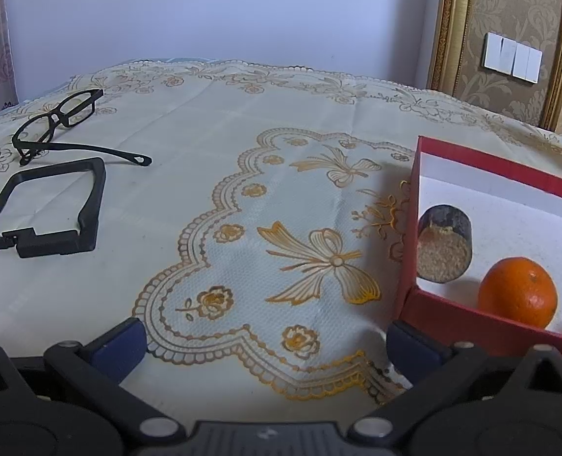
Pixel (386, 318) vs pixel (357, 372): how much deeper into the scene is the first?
~2.6 cm.
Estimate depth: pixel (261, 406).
~12.9 cm.
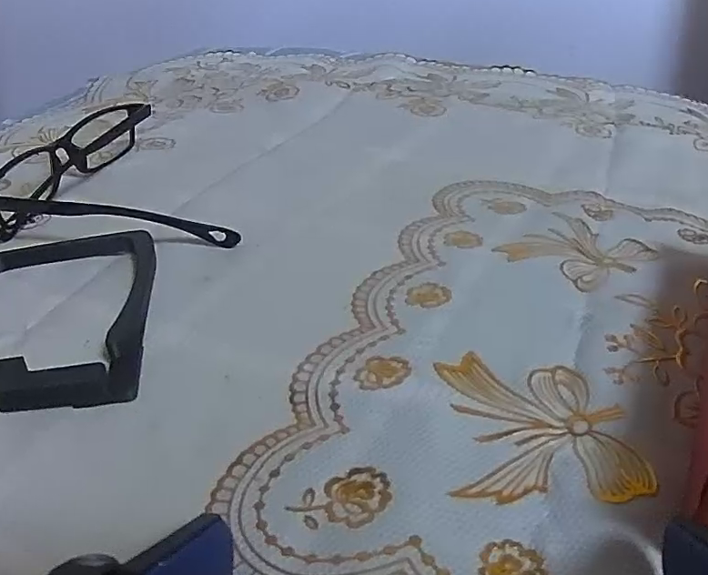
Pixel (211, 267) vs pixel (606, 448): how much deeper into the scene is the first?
~10.4 cm.
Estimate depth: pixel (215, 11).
~93.4 cm.
